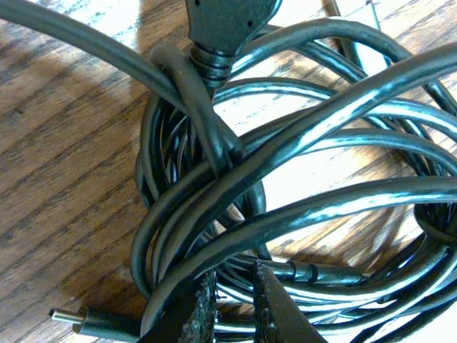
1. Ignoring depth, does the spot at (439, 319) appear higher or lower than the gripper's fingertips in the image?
In the image, the spot at (439, 319) appears lower than the gripper's fingertips.
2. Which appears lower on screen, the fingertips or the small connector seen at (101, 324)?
In the camera image, the small connector seen at (101, 324) appears lower than the fingertips.
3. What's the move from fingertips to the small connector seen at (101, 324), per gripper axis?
Left by 4 centimeters / down by 1 centimeter / back by 1 centimeter.
